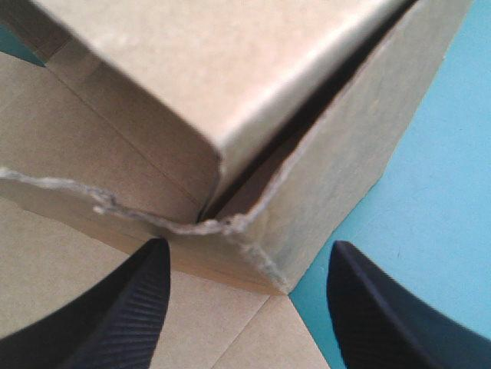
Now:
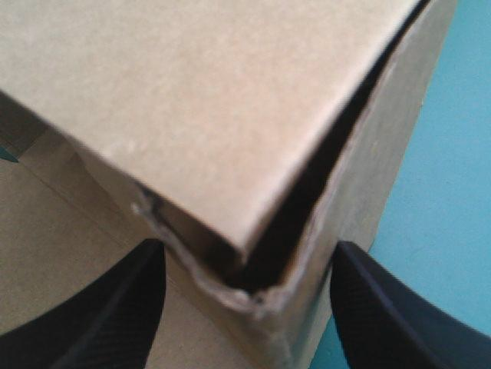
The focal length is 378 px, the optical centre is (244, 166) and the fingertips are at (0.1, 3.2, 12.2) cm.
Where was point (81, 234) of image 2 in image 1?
[106, 142]
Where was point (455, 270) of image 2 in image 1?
[454, 211]
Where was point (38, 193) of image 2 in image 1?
[65, 99]
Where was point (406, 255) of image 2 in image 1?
[410, 193]
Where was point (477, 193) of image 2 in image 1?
[489, 142]
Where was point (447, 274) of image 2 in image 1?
[446, 214]
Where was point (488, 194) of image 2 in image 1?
out of view
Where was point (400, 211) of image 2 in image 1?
[411, 152]
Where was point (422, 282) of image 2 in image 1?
[419, 219]
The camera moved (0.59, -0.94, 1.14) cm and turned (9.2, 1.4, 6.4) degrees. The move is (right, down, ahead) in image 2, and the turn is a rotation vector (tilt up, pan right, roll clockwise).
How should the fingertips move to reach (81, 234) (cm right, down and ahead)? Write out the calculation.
Match in image 1: (106, 142)
Lens distortion: small, but the parallax is too slight for a reliable depth
Estimated depth: about 28.7 cm
Right of the camera = (x - centre x) * depth / focal length = (81 - 244) * 28.7 / 378 = -12.4 cm
Down from the camera = (y - centre y) * depth / focal length = (234 - 166) * 28.7 / 378 = 5.2 cm
From the fingertips = (right, down, depth) - fingertips = (-12.4, 5.2, 28.7) - (0.1, 3.2, 12.2) = (-12.5, 2.0, 16.5) cm
Between the fingers? no
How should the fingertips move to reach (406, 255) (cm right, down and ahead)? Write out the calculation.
Match in image 1: (410, 193)
Lens distortion: small
Without the rotation = (410, 193) rotated by (-9.2, -1.4, -6.4) degrees = (408, 236)
Parallax in y = 236 - 255 = -19 px
Pixels from centre = 236 - 166 = 70 px
Depth = (focal length * move down - pixels from centre * move ahead) / parallax = (378 * (-0.94) - 70 * 1.14) / (-19) = (-355.32 - 79.8) / (-19) = -435.12 / (-19) = 22.9 cm
Right of the camera = (x - centre x) * depth / focal length = (406 - 244) * 22.9 / 378 = 9.8 cm
Down from the camera = (y - centre y) * depth / focal length = (255 - 166) * 22.9 / 378 = 5.4 cm
From the fingertips = (right, down, depth) - fingertips = (9.8, 5.4, 22.9) - (0.1, 3.2, 12.2) = (9.7, 2.2, 10.7) cm
Between the fingers? no
